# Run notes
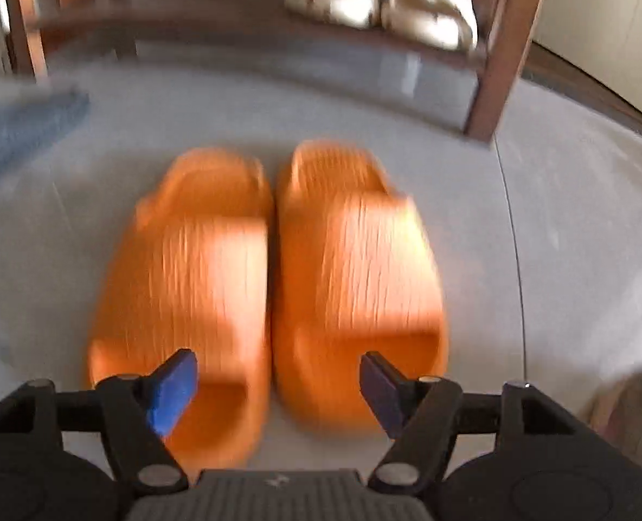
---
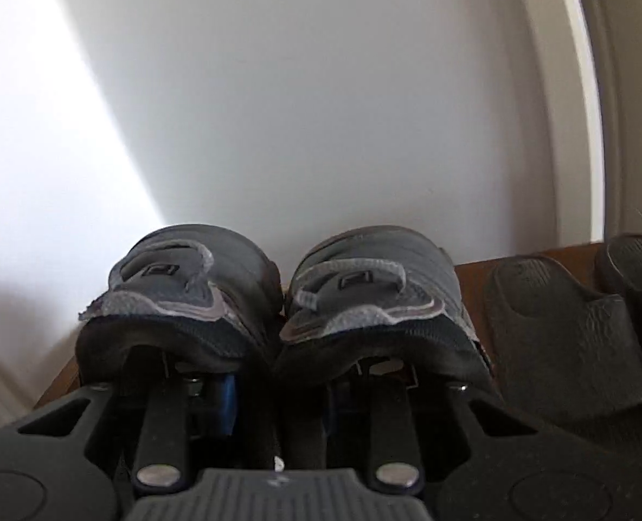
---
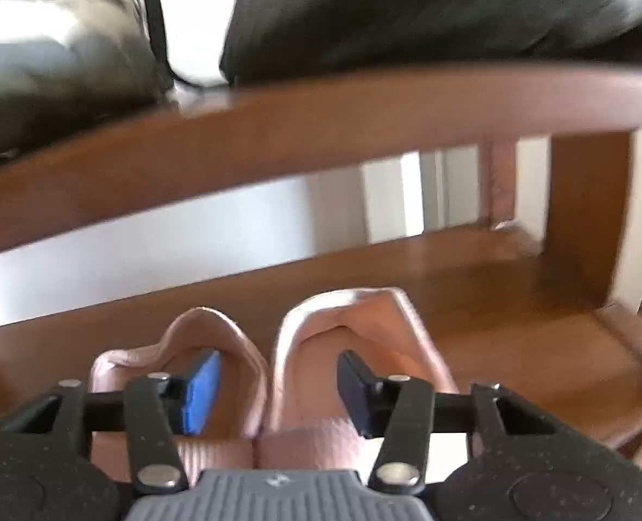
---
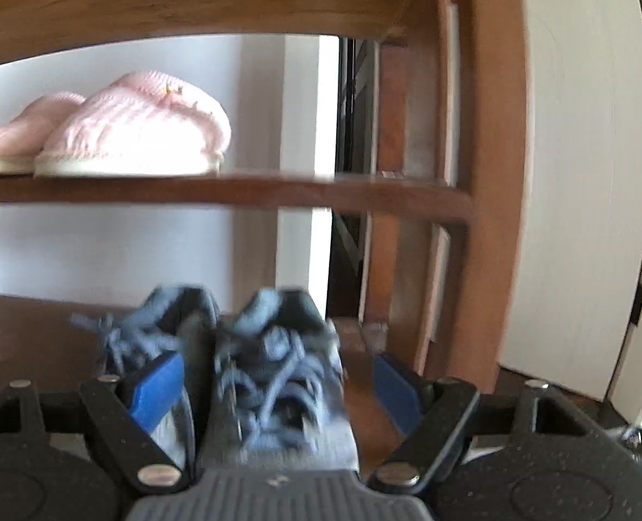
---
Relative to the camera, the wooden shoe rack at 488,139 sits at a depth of 7.8 inches.
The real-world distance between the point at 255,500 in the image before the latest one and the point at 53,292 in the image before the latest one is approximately 21.9 inches.
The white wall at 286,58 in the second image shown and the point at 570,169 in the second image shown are 14.6 inches apart.
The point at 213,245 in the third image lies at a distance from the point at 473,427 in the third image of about 18.1 inches.
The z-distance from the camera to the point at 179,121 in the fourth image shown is 8.0 inches.
